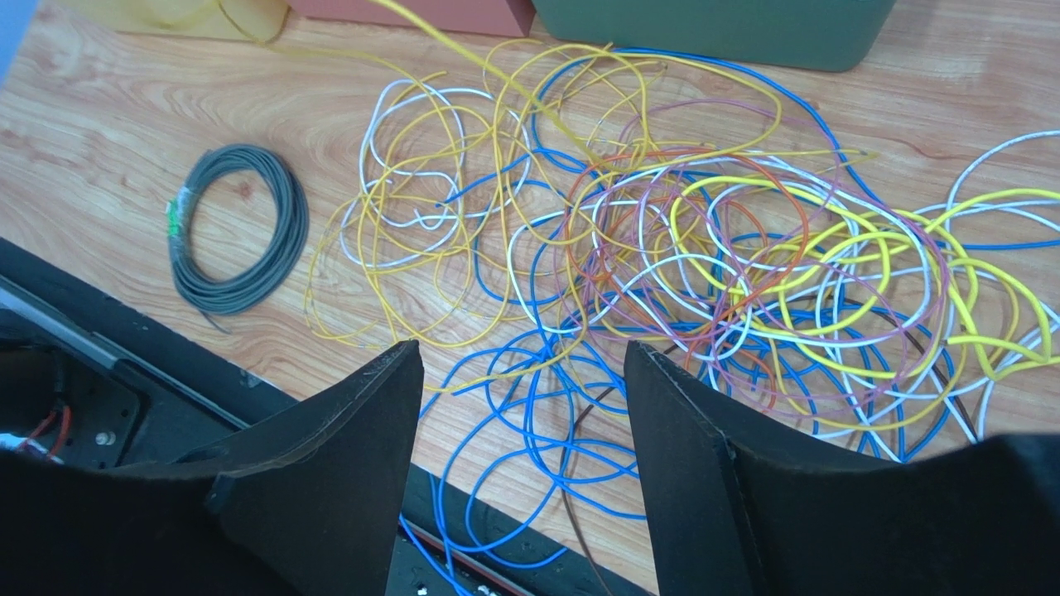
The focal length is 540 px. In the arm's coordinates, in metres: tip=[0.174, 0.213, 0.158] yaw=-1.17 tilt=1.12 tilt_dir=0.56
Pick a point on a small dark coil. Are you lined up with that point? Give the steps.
Small dark coil: pixel (237, 230)
Spot straight below the gripper: (609, 383)
Gap right in the picture ≈ -0.264 m
Gap up in the picture ≈ 0.115 m
Picture right, in the arm's axes = (cos(yaw), sin(yaw)) = (cos(-1.17), sin(-1.17)) = (0.390, -0.921)
Picture up, in the arm's axes = (-sin(yaw), cos(yaw)) = (0.921, 0.390)
Move = gap right × picture right + gap up × picture up = -0.264 × (0.390, -0.921) + 0.115 × (0.921, 0.390) = (0.003, 0.288) m
New position = tip + move = (0.174, 0.213) + (0.003, 0.288) = (0.177, 0.501) m
Distance to move = √(0.003² + 0.288²) = 0.288 m
Lined up (within 0.02 m)? 0.288 ≥ 0.02, so no
